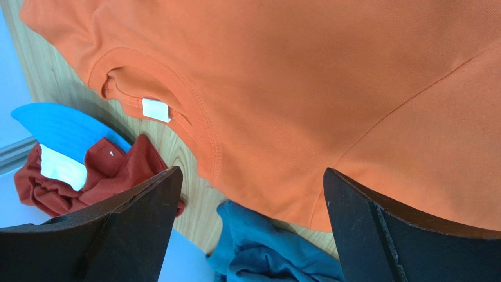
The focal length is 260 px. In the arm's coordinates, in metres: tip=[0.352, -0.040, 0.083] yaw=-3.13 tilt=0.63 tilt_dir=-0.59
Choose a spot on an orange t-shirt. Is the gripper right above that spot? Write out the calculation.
Orange t-shirt: pixel (307, 86)
Going straight down, the gripper lands at: (300, 127)
Error right in the image ≈ 0.001 m
Error up in the image ≈ 0.034 m
Image right, in the arm's axes = (cos(yaw), sin(yaw)) = (cos(-3.13), sin(-3.13)) = (-1.000, -0.012)
Image up, in the arm's axes = (-sin(yaw), cos(yaw)) = (0.012, -1.000)
Move = error right × image right + error up × image up = 0.001 × (-1.000, -0.012) + 0.034 × (0.012, -1.000) = (-0.001, -0.034) m
New position = tip + move = (0.352, -0.040) + (-0.001, -0.034) = (0.351, -0.074) m
Distance to move = √((-0.001)² + (-0.034)²) = 0.034 m
Lined up (within 0.02 m)? 0.034 ≥ 0.02, so no
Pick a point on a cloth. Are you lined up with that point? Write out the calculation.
Cloth: pixel (261, 253)
Going straight down, the gripper lands at: (300, 127)
Error right in the image ≈ -0.020 m
Error up in the image ≈ -0.144 m
Image right, in the arm's axes = (cos(yaw), sin(yaw)) = (cos(-3.13), sin(-3.13)) = (-1.000, -0.012)
Image up, in the arm's axes = (-sin(yaw), cos(yaw)) = (0.012, -1.000)
Move = error right × image right + error up × image up = -0.020 × (-1.000, -0.012) + (-0.144) × (0.012, -1.000) = (0.018, 0.144) m
New position = tip + move = (0.352, -0.040) + (0.018, 0.144) = (0.370, 0.104) m
Distance to move = √(0.018² + 0.144²) = 0.145 m
Lined up (within 0.02 m)? 0.145 ≥ 0.02, so no
